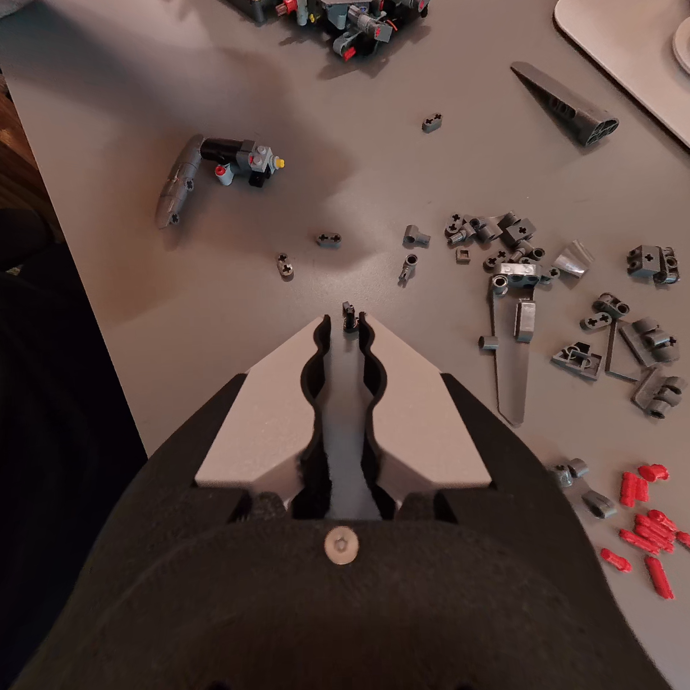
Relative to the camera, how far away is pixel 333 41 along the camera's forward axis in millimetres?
223

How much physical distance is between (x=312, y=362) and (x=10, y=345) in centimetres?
20.1

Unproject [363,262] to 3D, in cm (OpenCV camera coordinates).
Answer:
(1.1, -5.0, 17.6)

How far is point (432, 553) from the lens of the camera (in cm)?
4.8

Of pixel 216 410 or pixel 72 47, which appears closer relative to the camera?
pixel 216 410

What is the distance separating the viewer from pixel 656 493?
5.63 inches

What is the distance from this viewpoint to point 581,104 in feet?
0.632

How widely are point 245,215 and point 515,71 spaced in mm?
226

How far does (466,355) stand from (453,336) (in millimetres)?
13

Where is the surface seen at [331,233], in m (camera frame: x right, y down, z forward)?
(-0.008, -0.068, 0.176)

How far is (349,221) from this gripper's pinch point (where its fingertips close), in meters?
0.071

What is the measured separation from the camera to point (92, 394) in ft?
0.624

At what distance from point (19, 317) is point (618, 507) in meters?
0.361

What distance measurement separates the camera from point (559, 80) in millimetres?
213

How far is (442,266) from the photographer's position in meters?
0.175

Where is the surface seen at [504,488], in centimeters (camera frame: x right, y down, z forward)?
(3.4, 3.1, 6.2)

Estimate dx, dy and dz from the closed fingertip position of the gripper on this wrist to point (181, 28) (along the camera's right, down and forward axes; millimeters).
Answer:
(-128, -232, 74)

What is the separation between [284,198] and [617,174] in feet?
0.727

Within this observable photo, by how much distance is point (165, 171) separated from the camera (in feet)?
0.629

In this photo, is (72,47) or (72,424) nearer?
(72,424)

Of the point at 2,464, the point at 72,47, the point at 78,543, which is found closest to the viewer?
the point at 2,464

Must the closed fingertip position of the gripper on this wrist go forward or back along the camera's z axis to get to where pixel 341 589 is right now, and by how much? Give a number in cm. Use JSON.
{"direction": "back", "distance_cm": 10.8}

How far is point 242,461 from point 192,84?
0.275 m

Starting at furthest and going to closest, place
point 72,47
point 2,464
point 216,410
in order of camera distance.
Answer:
point 72,47, point 2,464, point 216,410

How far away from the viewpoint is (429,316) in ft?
0.548

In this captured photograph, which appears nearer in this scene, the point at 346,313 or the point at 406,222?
the point at 346,313

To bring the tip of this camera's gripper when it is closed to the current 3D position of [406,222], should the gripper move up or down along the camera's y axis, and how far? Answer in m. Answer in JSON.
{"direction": "up", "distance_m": 0.062}
